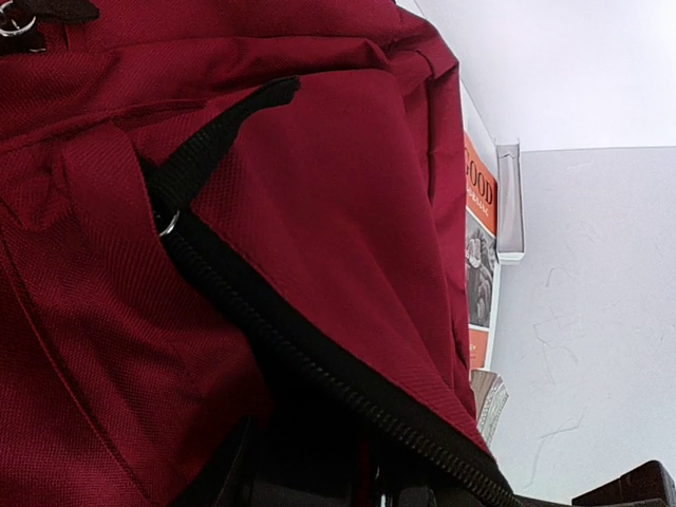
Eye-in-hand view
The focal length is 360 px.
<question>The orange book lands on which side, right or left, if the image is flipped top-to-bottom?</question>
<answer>Right.</answer>
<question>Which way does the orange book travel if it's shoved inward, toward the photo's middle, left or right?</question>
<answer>Left.</answer>
